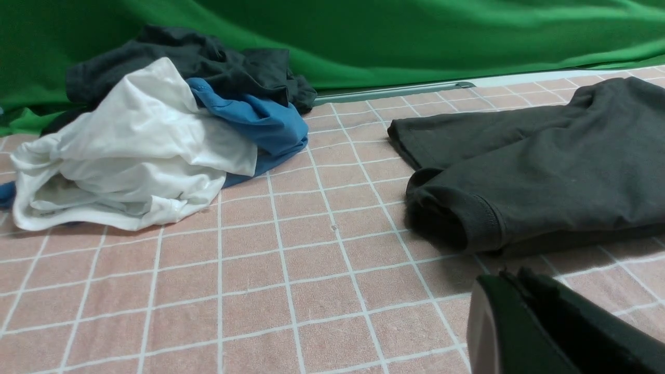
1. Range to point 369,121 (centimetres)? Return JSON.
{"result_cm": 56.1}
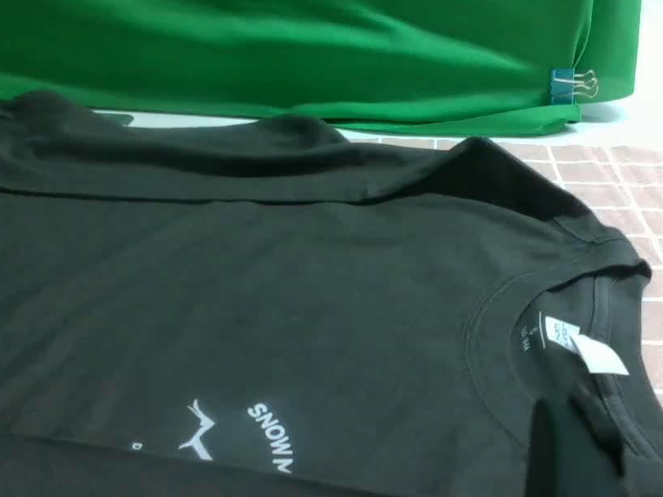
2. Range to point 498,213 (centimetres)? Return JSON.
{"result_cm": 51.0}
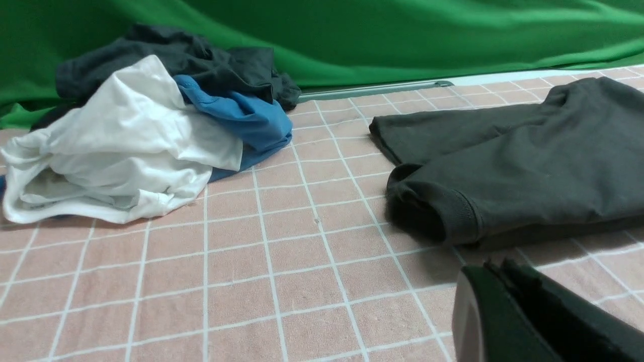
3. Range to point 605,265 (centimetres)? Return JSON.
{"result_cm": 33.4}
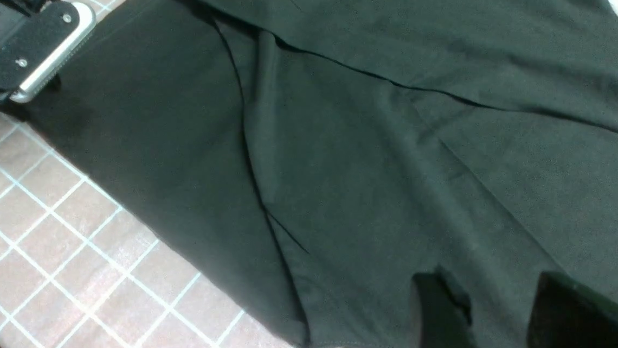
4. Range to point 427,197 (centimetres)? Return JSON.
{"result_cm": 41.7}
